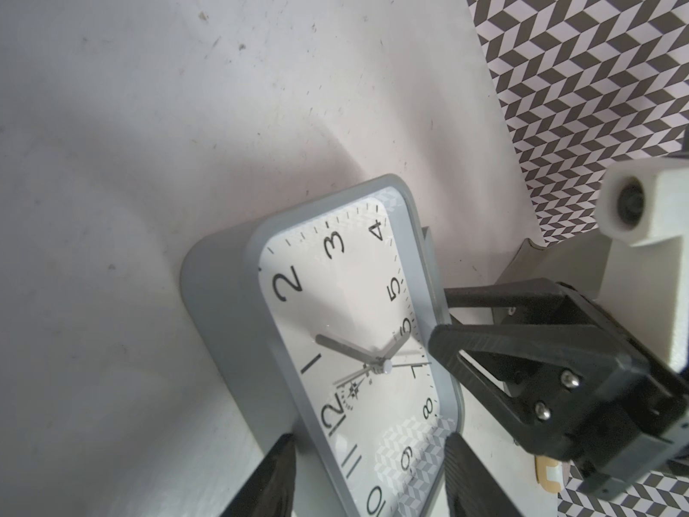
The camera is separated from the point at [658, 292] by 13.3 centimetres.
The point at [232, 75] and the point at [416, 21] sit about 22.6 centimetres from each other.
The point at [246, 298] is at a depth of 8.4 centimetres.
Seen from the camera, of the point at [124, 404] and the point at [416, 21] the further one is the point at [416, 21].
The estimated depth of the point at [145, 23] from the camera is 10.2 centimetres.
